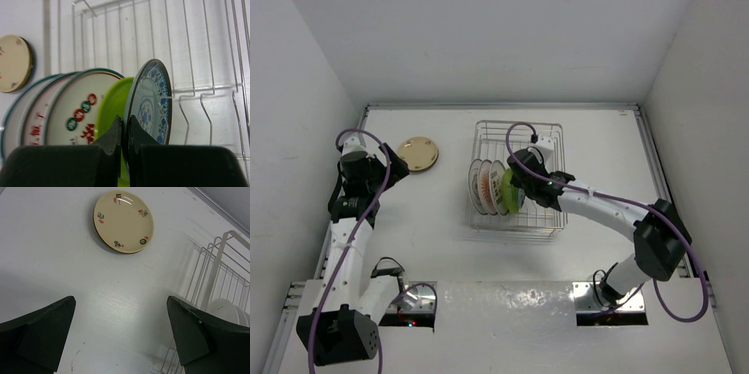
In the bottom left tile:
How far forward until the jaws are level with the tan plate at pixel <124, 221>?
=> 262 mm.
